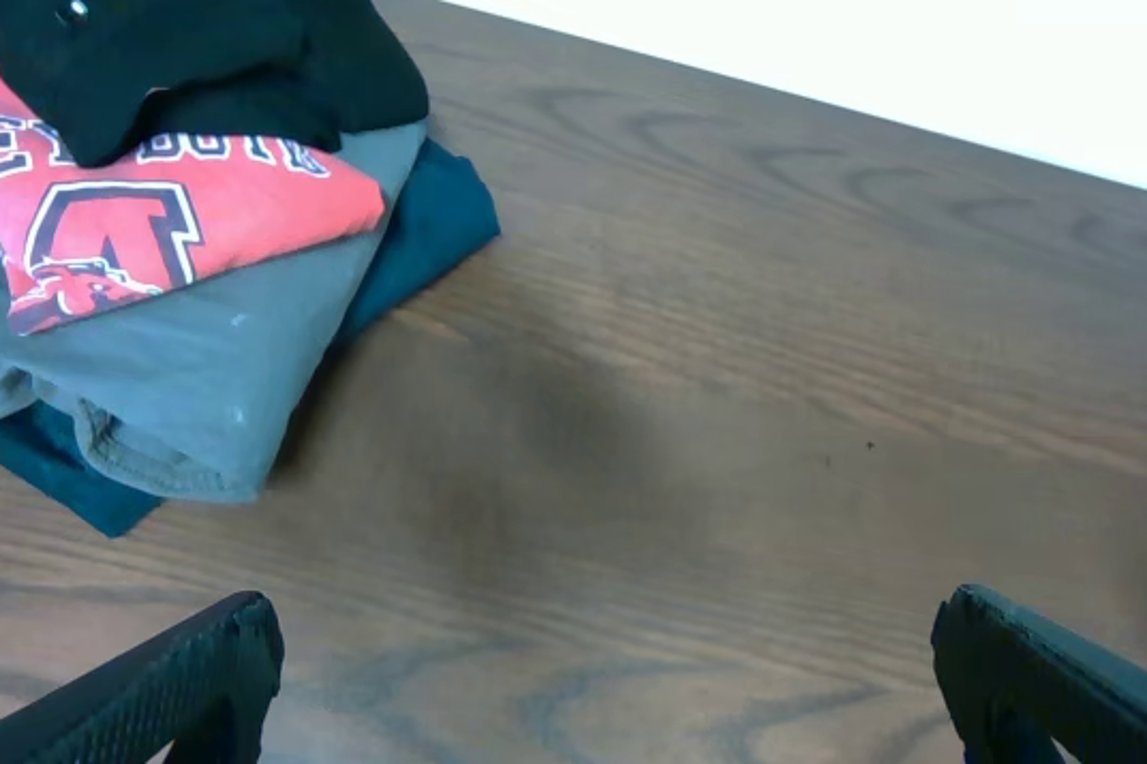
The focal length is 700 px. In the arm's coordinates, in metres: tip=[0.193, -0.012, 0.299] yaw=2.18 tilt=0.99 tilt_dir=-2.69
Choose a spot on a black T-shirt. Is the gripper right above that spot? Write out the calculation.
Black T-shirt: at (202, 56)
Where the gripper would land: (465, 731)
Error right in the image ≈ -0.156 m
Error up in the image ≈ 0.257 m
Image right, in the arm's axes = (cos(yaw), sin(yaw)) = (cos(2.18), sin(2.18)) = (-0.572, 0.820)
Image up, in the arm's axes = (-sin(yaw), cos(yaw)) = (-0.820, -0.572)
Move = error right · image right + error up · image up = -0.156 · (-0.572, 0.820) + 0.257 · (-0.820, -0.572) = (-0.122, -0.275) m
Goal = tip + move = (0.193, -0.012) + (-0.122, -0.275) = (0.071, -0.287) m
Distance to move = √((-0.122)² + (-0.275)²) = 0.301 m
Lined up (within 0.02 m)? 0.301 ≥ 0.02, so no
